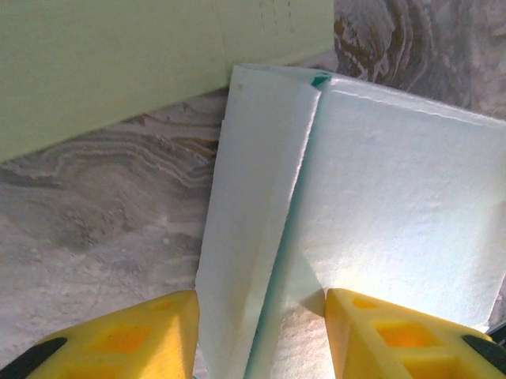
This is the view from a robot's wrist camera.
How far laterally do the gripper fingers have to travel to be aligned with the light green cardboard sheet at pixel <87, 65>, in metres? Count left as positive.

0.047

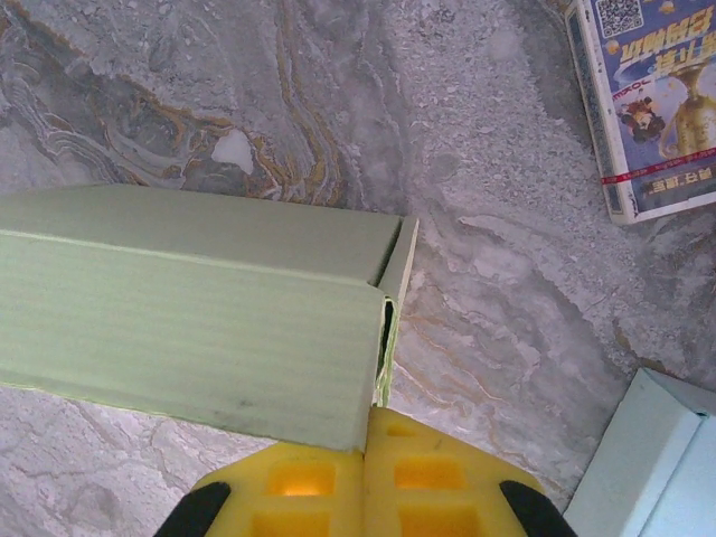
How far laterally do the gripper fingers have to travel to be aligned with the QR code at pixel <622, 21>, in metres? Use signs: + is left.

-0.095

